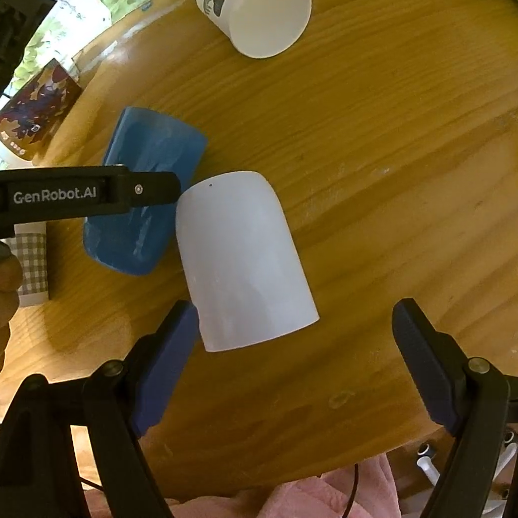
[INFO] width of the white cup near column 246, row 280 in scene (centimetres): 6.1
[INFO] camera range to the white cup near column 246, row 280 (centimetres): 14.3
